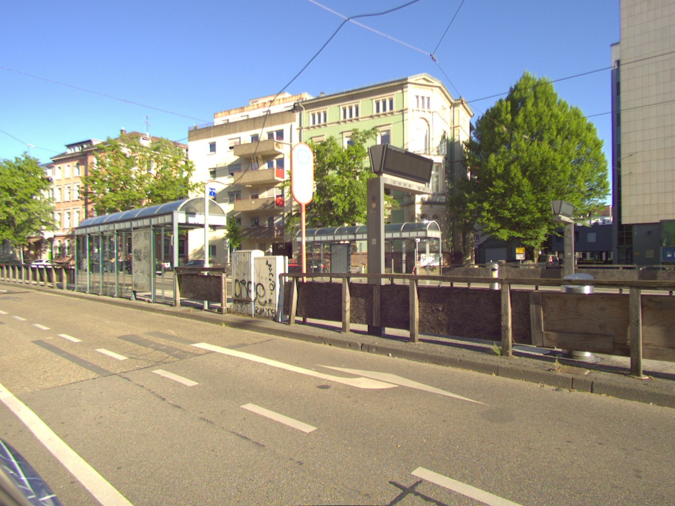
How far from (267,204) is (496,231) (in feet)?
69.5

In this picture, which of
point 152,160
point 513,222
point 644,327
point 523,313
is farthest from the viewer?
point 152,160

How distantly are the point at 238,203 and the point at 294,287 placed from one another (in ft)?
117

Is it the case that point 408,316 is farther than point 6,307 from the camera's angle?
No

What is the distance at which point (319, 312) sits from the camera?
789 centimetres

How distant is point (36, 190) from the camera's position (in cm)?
5490

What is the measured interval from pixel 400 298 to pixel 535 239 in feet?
98.3

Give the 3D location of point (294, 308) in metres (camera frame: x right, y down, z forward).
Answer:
(-0.85, 1.07, 8.32)

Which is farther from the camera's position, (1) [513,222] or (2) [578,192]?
(2) [578,192]

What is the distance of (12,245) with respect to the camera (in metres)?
56.1

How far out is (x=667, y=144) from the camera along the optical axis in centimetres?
3130

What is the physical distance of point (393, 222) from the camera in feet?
118

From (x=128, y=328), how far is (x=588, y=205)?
1290 inches

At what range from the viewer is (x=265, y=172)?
134 feet

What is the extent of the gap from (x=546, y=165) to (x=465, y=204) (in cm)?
641

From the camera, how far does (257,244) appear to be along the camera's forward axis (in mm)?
43159

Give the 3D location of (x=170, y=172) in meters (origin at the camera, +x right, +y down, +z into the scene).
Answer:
(-17.23, -8.09, 43.89)

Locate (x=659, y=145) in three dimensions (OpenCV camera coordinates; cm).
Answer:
(2464, -798, 3164)

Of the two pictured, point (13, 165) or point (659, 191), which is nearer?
point (659, 191)

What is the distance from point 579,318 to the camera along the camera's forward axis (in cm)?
492

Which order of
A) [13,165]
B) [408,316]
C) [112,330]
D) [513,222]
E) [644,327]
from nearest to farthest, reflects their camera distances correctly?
[644,327] → [408,316] → [112,330] → [513,222] → [13,165]

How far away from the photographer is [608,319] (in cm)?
475

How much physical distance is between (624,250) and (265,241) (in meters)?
40.7
